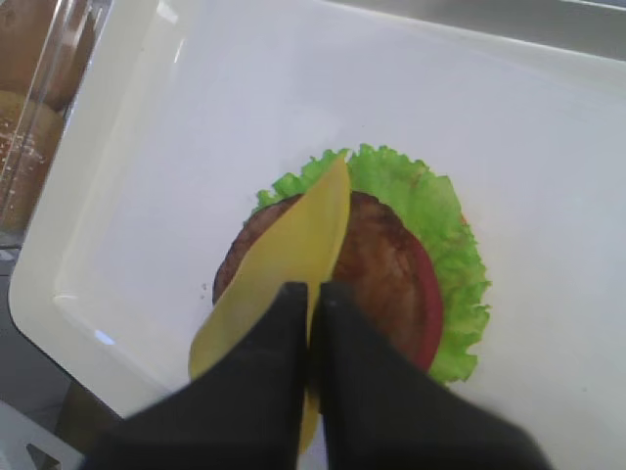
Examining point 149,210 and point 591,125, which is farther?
point 149,210

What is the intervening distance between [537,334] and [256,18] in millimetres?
216

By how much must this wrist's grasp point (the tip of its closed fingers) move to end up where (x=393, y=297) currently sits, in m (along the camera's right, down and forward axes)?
(0.029, 0.003, 0.055)

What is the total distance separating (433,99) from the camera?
0.726 ft

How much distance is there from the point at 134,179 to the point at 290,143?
111 millimetres

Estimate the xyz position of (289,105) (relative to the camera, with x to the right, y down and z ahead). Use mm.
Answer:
(-14, -61, 255)

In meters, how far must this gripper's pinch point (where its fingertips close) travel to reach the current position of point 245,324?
0.04

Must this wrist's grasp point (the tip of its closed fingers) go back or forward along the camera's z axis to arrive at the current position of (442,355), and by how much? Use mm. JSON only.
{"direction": "forward", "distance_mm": 63}

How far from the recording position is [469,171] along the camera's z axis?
0.690 feet

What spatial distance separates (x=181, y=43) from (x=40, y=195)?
12.9cm

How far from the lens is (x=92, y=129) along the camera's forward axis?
0.30 metres

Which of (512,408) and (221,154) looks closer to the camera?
(512,408)

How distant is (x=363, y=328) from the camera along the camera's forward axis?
92mm

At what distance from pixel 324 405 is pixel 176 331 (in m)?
0.18

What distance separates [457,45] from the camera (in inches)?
8.65

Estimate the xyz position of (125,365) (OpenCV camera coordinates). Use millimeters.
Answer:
(-111, 85, 280)

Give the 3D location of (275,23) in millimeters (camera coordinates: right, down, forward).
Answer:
(-22, -109, 266)

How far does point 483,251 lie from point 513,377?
52mm

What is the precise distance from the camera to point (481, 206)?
20.6 centimetres

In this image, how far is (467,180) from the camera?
0.21m

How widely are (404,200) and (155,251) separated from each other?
0.523ft

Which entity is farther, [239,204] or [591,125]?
[239,204]

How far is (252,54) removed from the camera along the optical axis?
0.27 metres

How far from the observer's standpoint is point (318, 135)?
24.5cm

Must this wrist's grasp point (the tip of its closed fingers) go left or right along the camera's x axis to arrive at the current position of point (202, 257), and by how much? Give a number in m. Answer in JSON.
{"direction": "left", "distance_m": 0.063}

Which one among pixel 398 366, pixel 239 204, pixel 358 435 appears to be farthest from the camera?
pixel 239 204

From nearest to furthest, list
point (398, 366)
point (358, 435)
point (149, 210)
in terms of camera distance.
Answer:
1. point (358, 435)
2. point (398, 366)
3. point (149, 210)
